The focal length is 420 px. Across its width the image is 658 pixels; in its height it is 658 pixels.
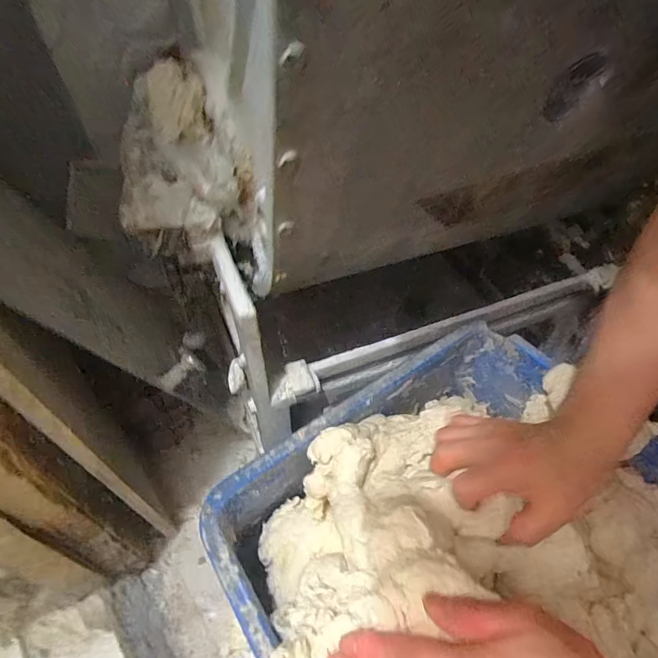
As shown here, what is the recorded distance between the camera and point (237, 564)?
1.159ft

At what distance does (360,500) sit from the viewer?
0.357 meters

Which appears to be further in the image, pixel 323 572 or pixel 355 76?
pixel 323 572

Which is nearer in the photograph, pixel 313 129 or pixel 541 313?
pixel 313 129

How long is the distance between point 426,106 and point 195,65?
20.3cm

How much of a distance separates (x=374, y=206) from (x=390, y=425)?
0.780ft

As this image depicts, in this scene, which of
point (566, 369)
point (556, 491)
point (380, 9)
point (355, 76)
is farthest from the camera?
point (566, 369)

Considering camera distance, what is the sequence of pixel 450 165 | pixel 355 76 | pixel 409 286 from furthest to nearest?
pixel 409 286, pixel 450 165, pixel 355 76

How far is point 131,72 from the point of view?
1.819 feet

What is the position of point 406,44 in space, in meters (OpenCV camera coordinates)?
(0.048, -0.176, 0.259)

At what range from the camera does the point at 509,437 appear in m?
0.358

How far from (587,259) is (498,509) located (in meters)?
0.547

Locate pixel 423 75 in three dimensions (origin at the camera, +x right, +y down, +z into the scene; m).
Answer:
(0.064, -0.170, 0.281)

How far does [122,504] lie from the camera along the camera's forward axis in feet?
1.588

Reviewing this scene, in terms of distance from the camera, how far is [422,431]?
17.81 inches

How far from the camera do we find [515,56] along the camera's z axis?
297mm

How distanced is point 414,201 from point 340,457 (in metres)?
0.250

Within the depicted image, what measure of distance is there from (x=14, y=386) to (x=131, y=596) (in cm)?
39.6

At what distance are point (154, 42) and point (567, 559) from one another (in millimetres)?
686

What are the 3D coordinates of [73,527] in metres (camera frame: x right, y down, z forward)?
(-0.257, 0.199, 0.422)

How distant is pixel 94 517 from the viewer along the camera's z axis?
0.441 m

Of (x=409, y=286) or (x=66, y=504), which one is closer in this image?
(x=66, y=504)

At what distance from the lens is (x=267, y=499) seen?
456 millimetres
